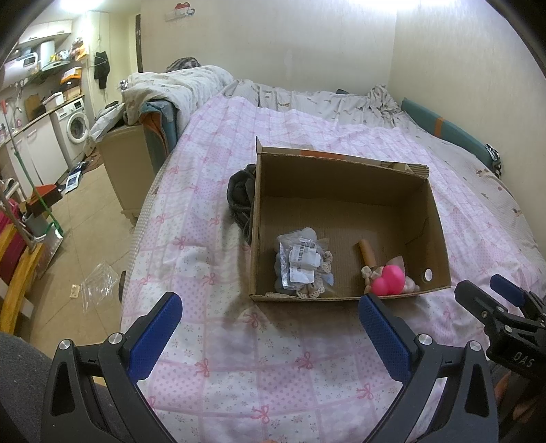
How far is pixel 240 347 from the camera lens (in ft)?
0.743

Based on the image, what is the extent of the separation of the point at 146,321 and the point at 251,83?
50.50 inches

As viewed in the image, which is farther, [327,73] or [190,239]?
[327,73]

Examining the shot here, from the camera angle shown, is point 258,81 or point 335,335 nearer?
point 335,335

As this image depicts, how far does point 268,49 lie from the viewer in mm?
1233

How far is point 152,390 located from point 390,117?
1.718 metres

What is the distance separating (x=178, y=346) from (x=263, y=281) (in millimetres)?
154

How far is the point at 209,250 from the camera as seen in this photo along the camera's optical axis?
0.339 m

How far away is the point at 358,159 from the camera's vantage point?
45.2 cm

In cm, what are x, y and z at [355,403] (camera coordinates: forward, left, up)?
(17.0, -10.2, -21.8)

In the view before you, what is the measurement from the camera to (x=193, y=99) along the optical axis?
611mm

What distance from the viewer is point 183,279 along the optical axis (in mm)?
286

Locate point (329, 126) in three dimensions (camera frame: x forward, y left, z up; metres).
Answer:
(0.836, -0.247, 0.420)

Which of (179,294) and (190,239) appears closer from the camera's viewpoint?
(179,294)

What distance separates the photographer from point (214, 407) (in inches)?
6.14

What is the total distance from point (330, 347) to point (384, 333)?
200mm

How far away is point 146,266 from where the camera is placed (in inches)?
12.59
